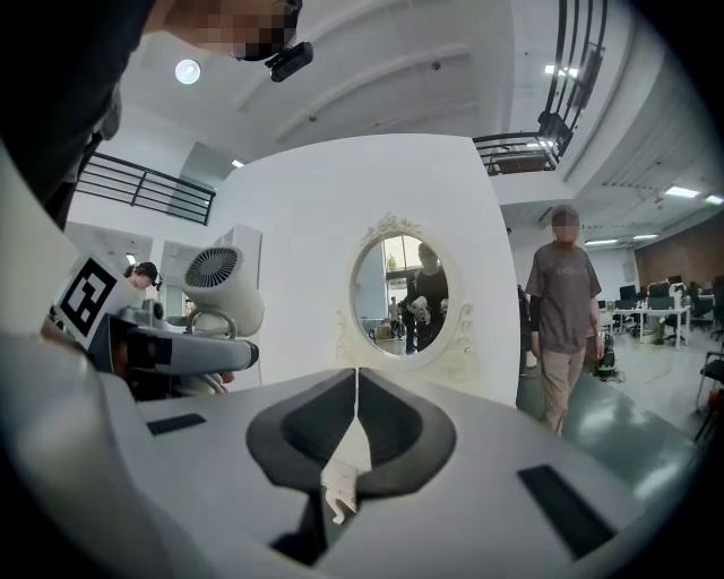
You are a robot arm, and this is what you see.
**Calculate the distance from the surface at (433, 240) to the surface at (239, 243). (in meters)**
Around 1.431 m.

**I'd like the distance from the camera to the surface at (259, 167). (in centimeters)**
171.5 cm.

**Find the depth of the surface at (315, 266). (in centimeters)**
Depth: 101.3 cm.

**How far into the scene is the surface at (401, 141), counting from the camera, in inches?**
Somewhere near 33.0 in.

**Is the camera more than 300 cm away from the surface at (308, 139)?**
yes

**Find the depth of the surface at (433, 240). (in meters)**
Estimated at 0.672 m.

